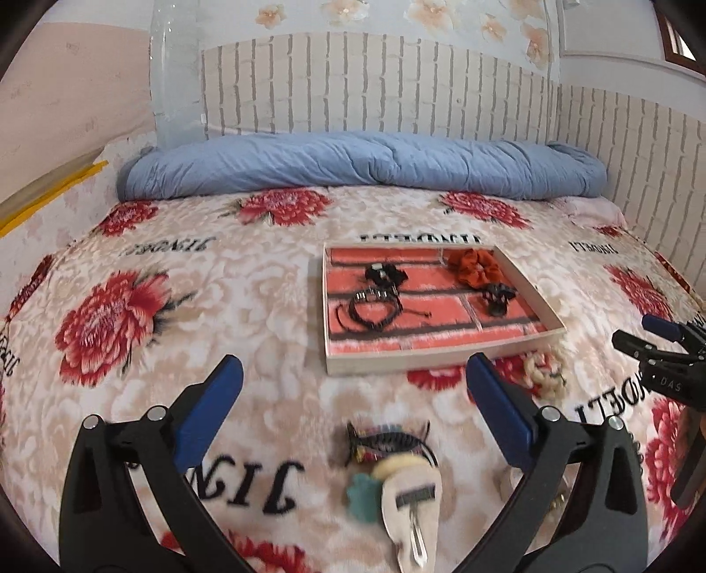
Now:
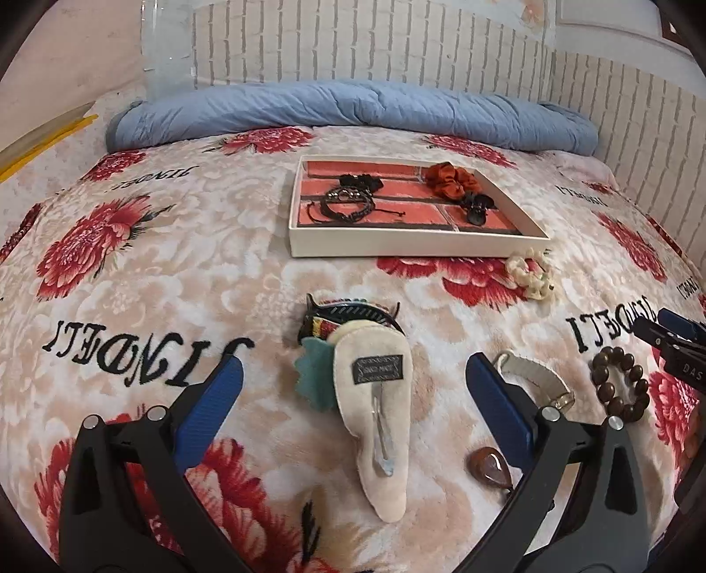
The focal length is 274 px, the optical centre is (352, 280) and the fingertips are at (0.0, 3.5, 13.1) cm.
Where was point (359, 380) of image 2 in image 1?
[400, 504]
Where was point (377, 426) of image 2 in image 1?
[413, 533]
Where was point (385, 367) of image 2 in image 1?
[421, 493]
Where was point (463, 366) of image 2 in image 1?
[482, 473]
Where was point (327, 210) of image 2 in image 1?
[356, 316]
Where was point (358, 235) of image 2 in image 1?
[391, 359]
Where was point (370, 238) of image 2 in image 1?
[403, 360]
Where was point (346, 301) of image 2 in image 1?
[384, 429]
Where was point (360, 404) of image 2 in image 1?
[402, 522]
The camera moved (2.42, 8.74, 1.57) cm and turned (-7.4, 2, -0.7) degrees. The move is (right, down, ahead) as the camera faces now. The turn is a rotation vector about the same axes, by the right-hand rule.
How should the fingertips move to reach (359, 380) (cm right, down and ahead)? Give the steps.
Same point in image 1: (400, 504)
Lens distortion: too large to triangulate
Depth ≈ 15.2 cm
Right of the camera ≈ 0.4 cm
Down from the camera ≈ 5.8 cm
Offset = (right, down, depth) - fingertips = (0.4, 5.8, 15.2) - (0.0, 3.5, 13.1) = (0.4, 2.3, 2.1) cm
Is that point where the fingertips would close? no
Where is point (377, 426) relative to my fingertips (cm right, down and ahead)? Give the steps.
Same point in image 1: (413, 533)
Lens distortion: too large to triangulate
Depth ≈ 14.5 cm
Right of the camera ≈ 1.4 cm
Down from the camera ≈ 8.7 cm
Offset = (right, down, depth) - fingertips = (1.4, 8.7, 14.5) - (0.0, 3.5, 13.1) = (1.4, 5.2, 1.4) cm
Is that point where the fingertips would close? no
